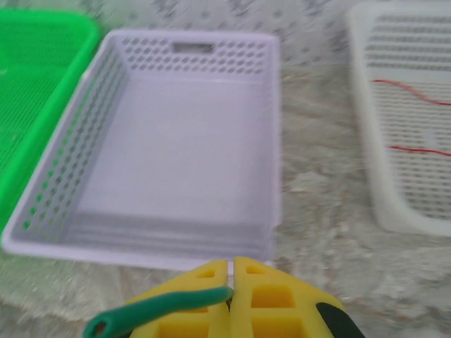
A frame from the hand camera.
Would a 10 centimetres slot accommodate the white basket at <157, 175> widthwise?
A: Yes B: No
B
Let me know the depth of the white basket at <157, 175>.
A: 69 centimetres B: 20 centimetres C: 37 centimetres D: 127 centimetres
C
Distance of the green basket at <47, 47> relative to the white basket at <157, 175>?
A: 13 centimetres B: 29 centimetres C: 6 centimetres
B
